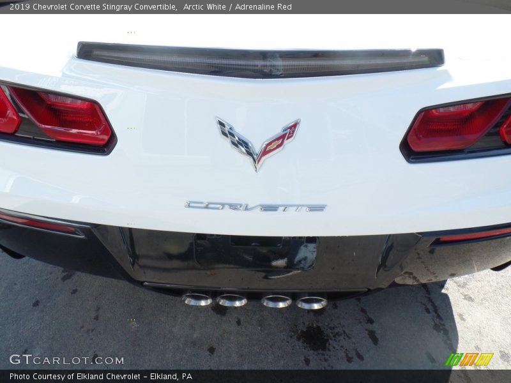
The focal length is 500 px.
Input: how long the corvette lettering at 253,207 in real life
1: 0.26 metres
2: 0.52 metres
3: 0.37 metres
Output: 3
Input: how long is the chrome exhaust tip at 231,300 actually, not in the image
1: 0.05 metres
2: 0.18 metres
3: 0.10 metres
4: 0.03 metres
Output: 3
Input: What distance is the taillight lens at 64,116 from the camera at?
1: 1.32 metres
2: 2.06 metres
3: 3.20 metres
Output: 1
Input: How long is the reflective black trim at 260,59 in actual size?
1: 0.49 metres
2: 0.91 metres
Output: 2
